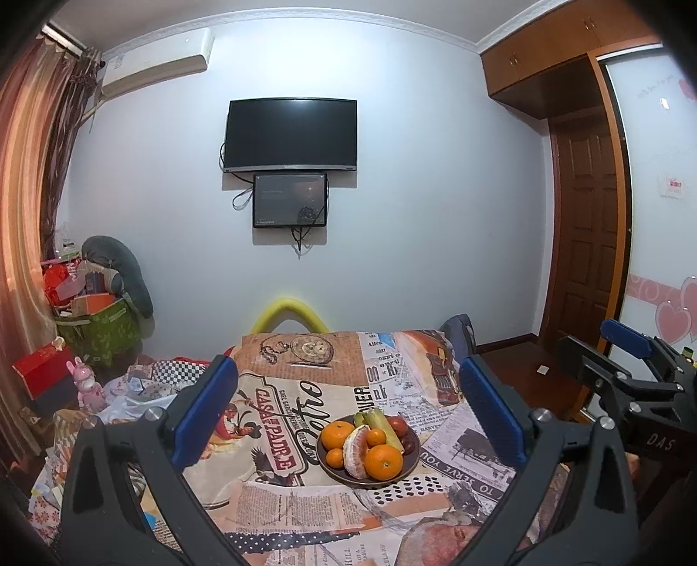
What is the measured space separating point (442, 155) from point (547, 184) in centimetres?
114.0

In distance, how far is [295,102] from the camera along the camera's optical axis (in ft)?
4.04

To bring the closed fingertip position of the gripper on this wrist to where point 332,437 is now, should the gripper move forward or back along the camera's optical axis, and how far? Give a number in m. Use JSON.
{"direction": "forward", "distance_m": 0.289}

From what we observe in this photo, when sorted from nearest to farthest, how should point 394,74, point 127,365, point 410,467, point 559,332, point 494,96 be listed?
point 410,467 < point 127,365 < point 394,74 < point 494,96 < point 559,332

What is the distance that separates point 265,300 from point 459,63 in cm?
219.6

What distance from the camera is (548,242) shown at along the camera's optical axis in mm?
1834

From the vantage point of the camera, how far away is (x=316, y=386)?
654 millimetres

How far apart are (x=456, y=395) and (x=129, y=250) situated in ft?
5.72

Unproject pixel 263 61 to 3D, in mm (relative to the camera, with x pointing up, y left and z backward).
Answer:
(1348, 526, -1171)

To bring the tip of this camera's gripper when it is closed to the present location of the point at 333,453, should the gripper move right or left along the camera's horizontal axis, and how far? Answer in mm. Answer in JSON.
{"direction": "left", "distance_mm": 27}

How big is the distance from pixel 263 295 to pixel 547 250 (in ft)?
7.46

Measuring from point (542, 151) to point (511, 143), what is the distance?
43.7 cm

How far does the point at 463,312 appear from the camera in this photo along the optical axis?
180.5cm

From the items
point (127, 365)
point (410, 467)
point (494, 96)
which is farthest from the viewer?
point (494, 96)

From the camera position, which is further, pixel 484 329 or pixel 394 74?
pixel 484 329

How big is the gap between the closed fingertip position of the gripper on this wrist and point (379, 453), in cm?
33.9

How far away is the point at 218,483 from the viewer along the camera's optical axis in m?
0.32

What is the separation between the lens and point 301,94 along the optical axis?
1.28 meters

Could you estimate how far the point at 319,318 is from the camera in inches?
62.59

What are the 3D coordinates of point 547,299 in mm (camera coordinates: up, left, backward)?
(-164, -1730, -1859)

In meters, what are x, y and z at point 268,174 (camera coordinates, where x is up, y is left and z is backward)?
(0.564, 0.431, -1.298)

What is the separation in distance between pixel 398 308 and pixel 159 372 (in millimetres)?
1382

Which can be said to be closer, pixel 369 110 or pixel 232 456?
pixel 232 456

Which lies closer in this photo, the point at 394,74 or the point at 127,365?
the point at 127,365

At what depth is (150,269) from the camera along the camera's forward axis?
1.29 metres

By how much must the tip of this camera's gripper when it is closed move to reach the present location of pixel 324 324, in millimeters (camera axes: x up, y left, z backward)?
(-231, 150, -1467)

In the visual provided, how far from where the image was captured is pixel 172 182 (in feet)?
4.04
